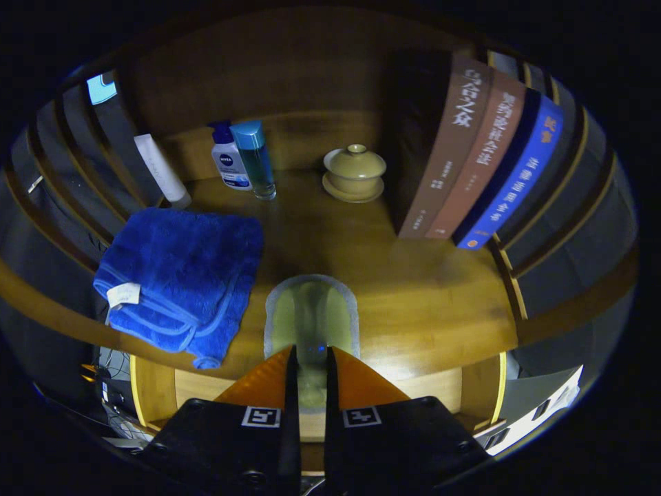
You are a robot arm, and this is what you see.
Prompt: What's the camera depth reading for the surface at (416, 103) (cm)? Digits only.
Response: 16.7

Prompt: What is the depth value of the white-and-blue bottle seen at (228, 160) (cm)? Digits only.
Response: 26.4

Prompt: Can you estimate how far the folded blue towel seen at (179, 275) is from the surface at (460, 264) (cm)? Digits only.
Response: 32.0

Prompt: Pick the nearer of the folded blue towel seen at (179, 275) and the wooden countertop seen at (420, 295).
Response: folded blue towel

Prompt: Find out if the saucer seen at (353, 197) is farther than 50 centimeters from the camera
(Y/N)
Response: N

Prompt: Camera-wise, the surface at (186, 143) or the white tube seen at (162, 169), which is closer?
Response: white tube seen at (162, 169)

Prompt: Can you measure the wooden countertop seen at (420, 295) to the saucer seen at (353, 197) (cm)? Digits only.
Response: 16.8

Prompt: If I'm looking through this camera, how far away is the surface at (411, 357) (cm)? Digits only.
Response: 19.5

